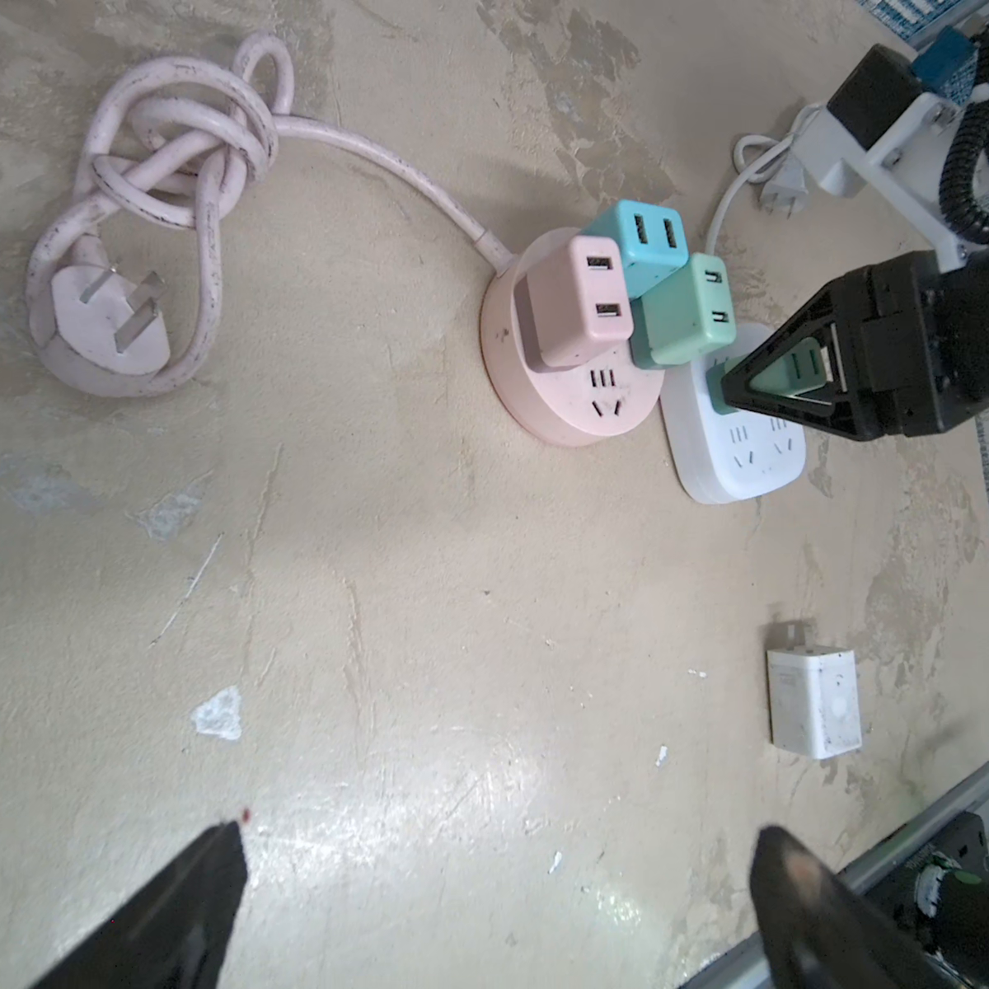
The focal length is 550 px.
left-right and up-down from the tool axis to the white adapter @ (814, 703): 194 mm to the right, 175 mm down
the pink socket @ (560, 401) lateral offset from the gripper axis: 32 mm to the right
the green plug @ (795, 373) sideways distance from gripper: 156 mm to the right
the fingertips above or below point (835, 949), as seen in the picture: above
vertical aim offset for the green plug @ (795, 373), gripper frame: 5 mm up
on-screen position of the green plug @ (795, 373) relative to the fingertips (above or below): above
